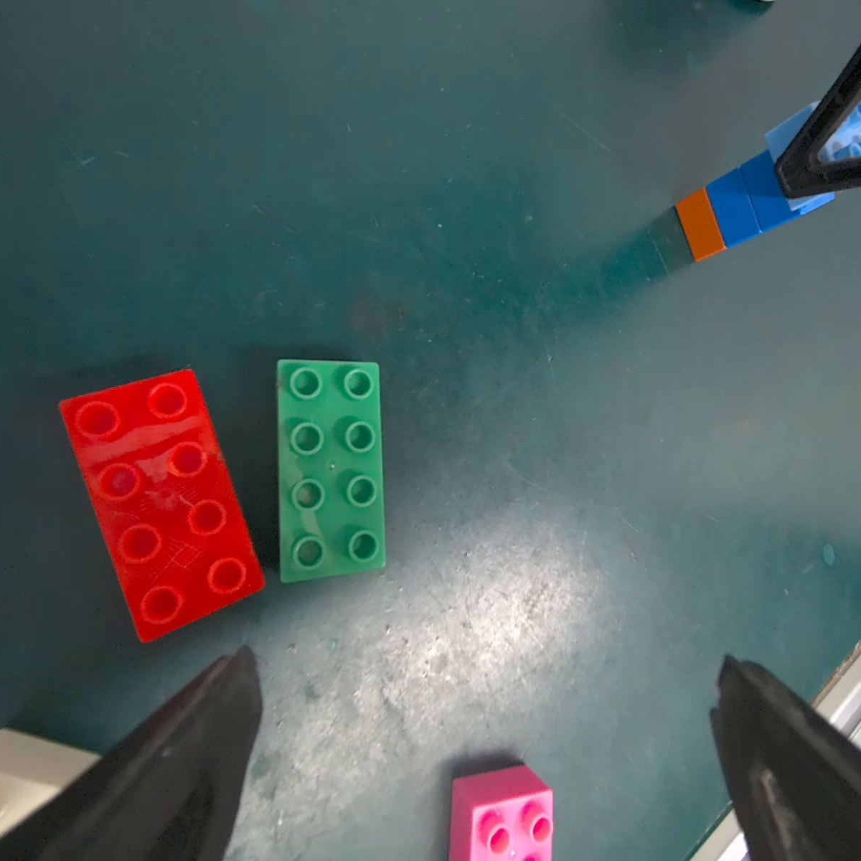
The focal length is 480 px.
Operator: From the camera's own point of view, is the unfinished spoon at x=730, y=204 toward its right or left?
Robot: right
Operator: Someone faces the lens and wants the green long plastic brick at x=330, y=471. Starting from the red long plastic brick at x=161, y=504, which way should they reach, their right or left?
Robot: left
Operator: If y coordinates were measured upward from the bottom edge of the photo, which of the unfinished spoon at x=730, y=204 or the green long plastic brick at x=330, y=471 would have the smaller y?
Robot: the green long plastic brick
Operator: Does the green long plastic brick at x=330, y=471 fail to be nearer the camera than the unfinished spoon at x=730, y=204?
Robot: no
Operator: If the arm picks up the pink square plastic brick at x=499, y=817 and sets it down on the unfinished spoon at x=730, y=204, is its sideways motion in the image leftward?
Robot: no
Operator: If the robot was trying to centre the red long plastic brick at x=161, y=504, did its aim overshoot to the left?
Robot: no
